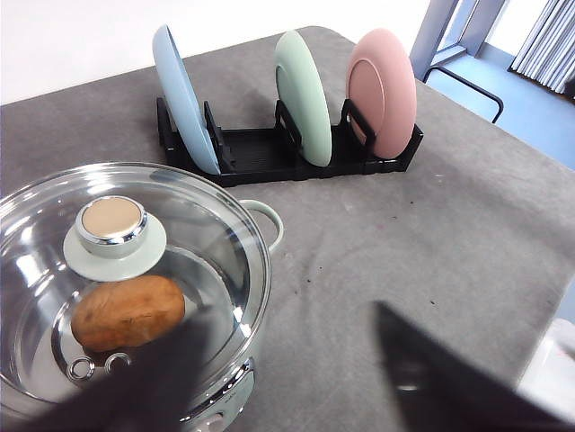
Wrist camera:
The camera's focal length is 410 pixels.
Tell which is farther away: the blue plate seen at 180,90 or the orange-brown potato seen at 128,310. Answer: the blue plate
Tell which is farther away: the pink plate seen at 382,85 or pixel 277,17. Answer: pixel 277,17
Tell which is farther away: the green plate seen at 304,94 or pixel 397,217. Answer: pixel 397,217
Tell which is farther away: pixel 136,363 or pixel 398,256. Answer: pixel 398,256
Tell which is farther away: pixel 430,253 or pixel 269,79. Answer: pixel 269,79
